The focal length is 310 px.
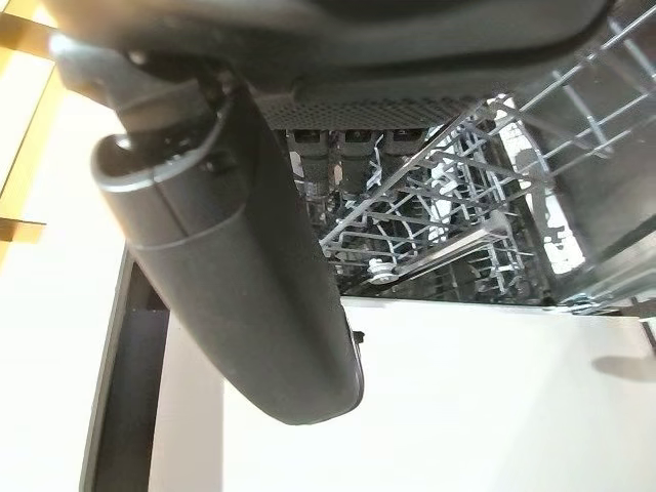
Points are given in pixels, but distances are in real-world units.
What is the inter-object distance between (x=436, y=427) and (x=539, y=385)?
0.172m

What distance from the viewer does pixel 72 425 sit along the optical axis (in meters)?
0.150

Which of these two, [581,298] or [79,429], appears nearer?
[79,429]

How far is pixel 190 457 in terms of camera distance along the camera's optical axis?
179 millimetres

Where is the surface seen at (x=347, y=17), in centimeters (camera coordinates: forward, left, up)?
(4.5, -0.3, 3.4)

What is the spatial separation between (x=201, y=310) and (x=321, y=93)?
0.049 m

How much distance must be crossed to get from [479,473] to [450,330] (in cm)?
12.2

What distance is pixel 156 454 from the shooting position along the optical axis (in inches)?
6.83

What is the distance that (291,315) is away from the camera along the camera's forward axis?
65mm

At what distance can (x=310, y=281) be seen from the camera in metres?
0.068

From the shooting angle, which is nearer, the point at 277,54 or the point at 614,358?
the point at 277,54

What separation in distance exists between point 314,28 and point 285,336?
0.182 ft

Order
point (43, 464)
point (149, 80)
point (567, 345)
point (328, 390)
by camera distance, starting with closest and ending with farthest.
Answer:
point (149, 80), point (328, 390), point (43, 464), point (567, 345)

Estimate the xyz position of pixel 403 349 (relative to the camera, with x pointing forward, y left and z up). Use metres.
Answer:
(0.285, -0.070, -0.084)

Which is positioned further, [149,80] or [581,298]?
[581,298]

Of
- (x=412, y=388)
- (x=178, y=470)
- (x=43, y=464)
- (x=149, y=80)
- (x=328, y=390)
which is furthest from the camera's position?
(x=412, y=388)

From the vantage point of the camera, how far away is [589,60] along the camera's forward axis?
0.205 m

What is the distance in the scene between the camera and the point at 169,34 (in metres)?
0.045

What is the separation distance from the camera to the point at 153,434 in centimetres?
17.9

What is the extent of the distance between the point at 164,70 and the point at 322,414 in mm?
90

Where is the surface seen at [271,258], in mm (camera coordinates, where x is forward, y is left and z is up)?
(59, 10, 0)

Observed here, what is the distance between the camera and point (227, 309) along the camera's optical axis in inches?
2.40

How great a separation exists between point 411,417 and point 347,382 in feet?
0.657
